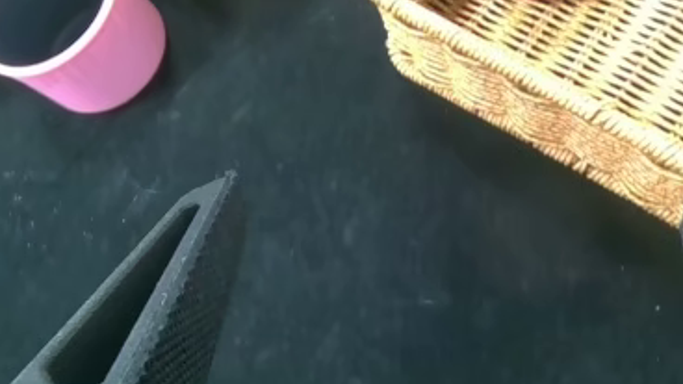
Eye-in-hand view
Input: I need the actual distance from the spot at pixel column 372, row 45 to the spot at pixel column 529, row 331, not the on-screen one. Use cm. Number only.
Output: 17.8
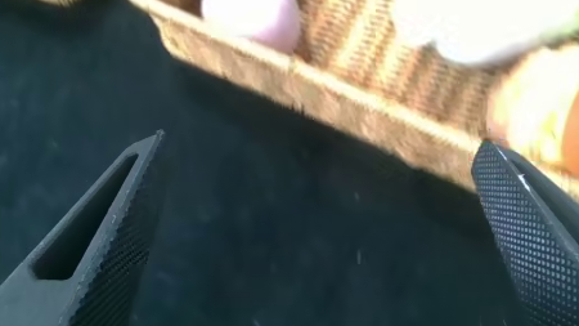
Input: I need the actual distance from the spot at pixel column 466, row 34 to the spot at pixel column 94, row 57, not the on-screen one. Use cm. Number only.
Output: 27.3
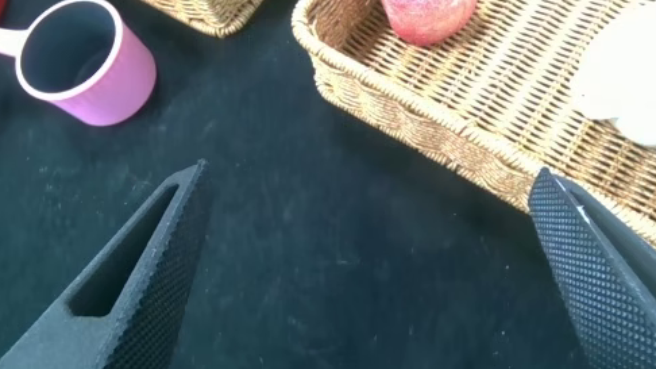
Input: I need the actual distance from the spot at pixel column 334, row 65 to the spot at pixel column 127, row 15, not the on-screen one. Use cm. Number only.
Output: 24.2
